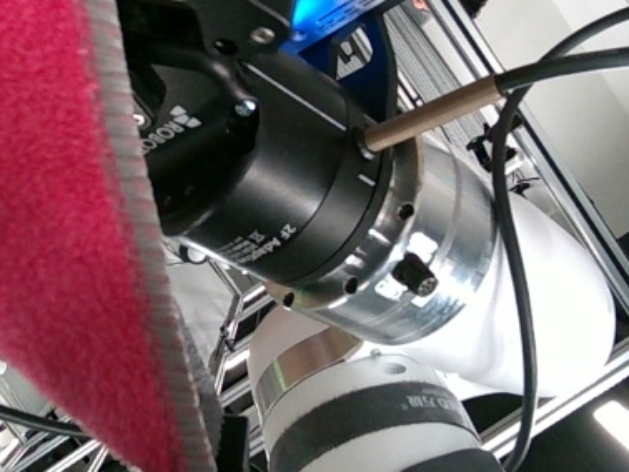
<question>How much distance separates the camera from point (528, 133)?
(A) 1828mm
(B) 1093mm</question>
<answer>(B)</answer>
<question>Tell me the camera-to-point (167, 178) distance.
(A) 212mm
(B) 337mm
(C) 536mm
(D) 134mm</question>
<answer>(A)</answer>
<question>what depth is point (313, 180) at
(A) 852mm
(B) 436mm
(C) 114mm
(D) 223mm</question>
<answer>(D)</answer>
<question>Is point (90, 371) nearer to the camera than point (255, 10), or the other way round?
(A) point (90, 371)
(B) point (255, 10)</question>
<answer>(A)</answer>
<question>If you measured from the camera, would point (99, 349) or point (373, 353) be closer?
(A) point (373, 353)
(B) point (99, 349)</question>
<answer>(B)</answer>
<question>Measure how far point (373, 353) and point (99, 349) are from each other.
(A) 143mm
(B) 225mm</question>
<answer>(B)</answer>
